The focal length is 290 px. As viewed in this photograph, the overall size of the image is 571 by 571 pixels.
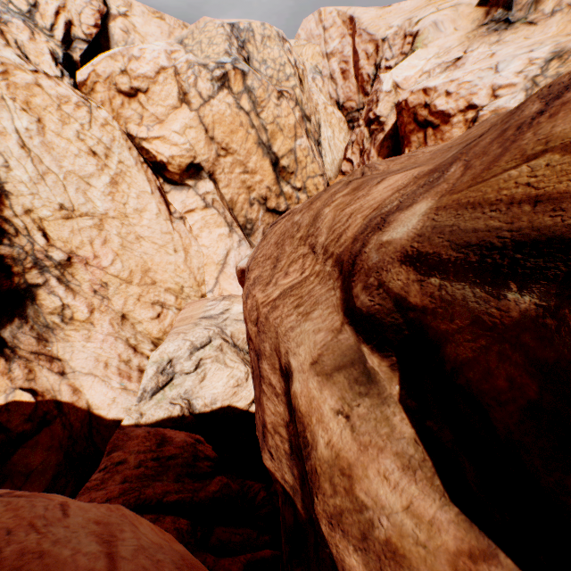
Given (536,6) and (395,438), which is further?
(536,6)

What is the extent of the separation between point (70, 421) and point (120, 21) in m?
29.5

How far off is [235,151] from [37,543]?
1051 inches

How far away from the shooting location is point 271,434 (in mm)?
6496

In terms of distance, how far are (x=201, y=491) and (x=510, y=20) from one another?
40.1 meters

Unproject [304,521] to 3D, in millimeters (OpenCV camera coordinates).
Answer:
(414, 5089, 6156)

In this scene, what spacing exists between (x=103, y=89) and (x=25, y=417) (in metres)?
21.5

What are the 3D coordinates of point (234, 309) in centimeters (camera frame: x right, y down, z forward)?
(-326, 150, 1816)

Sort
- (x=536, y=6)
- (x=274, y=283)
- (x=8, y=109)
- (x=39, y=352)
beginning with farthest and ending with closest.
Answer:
(x=536, y=6) > (x=8, y=109) > (x=39, y=352) > (x=274, y=283)

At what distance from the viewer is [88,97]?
20281mm

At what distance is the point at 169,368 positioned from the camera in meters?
15.6

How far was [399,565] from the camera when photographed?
9.68 ft

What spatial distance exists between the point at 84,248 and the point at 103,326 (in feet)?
16.0

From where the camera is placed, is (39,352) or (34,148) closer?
(39,352)

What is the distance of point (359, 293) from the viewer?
4.19 metres

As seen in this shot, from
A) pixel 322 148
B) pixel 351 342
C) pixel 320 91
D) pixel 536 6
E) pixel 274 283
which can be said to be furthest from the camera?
pixel 320 91

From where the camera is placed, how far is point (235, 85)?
936 inches

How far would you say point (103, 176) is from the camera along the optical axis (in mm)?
19141

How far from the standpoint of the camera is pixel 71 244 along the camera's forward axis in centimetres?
1658

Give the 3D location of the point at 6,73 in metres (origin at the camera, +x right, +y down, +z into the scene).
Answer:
(-15.27, -11.60, 15.63)

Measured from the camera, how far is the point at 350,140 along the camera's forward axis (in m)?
32.9

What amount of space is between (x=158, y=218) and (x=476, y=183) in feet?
70.4

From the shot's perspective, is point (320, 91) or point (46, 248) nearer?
point (46, 248)
